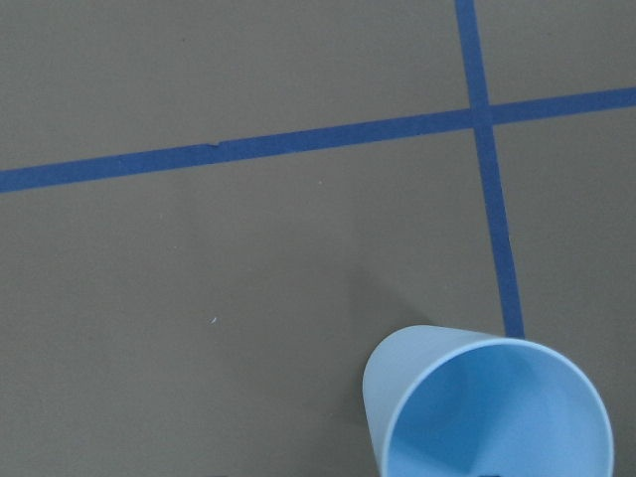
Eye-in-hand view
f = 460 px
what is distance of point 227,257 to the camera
about 222 mm
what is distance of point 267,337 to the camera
about 224 mm
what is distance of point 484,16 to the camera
about 233 mm
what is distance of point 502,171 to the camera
about 234 mm
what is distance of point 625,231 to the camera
about 242 mm
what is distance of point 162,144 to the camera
about 219 mm
